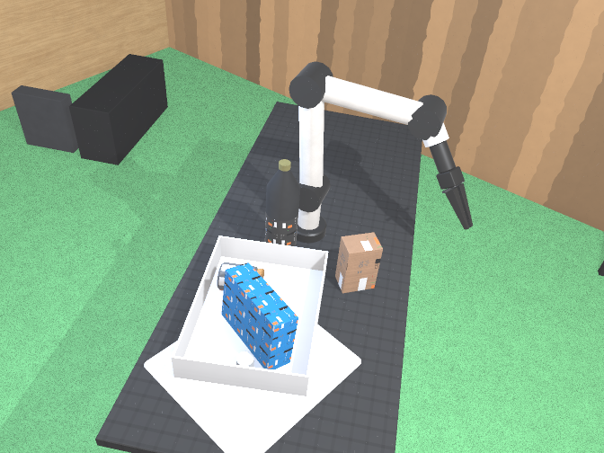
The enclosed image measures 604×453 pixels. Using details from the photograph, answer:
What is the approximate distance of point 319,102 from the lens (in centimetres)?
131.2

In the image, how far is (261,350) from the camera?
1239 millimetres

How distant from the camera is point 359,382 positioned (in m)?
1.263

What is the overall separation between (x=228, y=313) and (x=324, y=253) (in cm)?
31.0

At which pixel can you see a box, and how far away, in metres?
(259, 316), 1.207 metres

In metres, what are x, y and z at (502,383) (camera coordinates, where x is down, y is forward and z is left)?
(0.695, 2.367, -0.889)

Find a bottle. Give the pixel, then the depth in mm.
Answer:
(282,207), 1408 mm

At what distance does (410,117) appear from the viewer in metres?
1.353

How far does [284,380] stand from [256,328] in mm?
130

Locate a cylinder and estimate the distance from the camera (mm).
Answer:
(245, 359), 1254 mm

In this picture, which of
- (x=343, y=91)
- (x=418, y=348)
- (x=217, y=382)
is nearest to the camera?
(x=217, y=382)

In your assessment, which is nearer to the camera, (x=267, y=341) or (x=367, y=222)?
(x=267, y=341)

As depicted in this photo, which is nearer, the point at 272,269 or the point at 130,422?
the point at 130,422

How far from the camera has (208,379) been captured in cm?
123.6

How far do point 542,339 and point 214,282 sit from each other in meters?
1.817

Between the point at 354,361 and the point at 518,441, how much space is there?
49.74 inches

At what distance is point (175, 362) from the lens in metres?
1.209

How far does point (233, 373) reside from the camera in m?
1.207

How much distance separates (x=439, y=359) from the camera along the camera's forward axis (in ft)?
8.014

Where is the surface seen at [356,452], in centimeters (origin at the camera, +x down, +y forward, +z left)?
(47.2, 113.6, -11.4)
